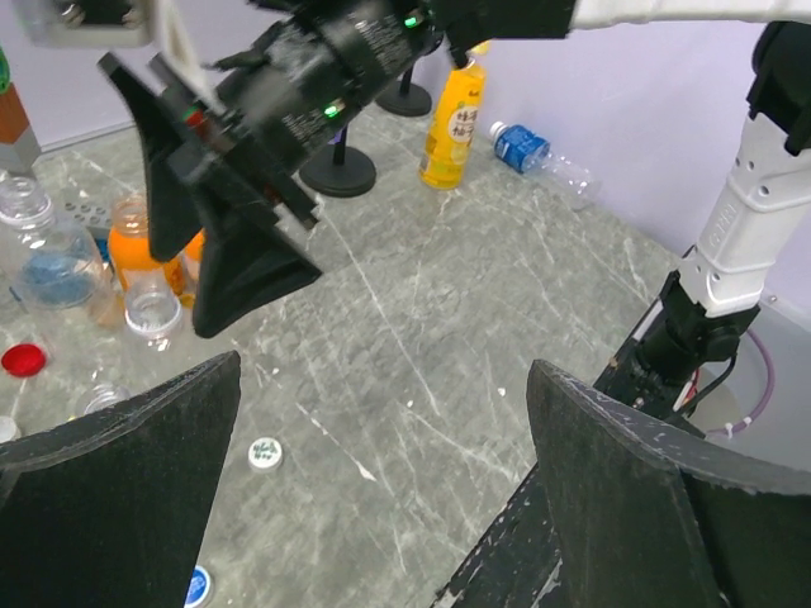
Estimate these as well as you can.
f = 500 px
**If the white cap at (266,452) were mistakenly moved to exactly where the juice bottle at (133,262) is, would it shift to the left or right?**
left

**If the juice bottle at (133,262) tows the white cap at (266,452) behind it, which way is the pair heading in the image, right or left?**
left

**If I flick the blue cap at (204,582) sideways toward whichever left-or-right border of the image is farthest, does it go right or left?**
right

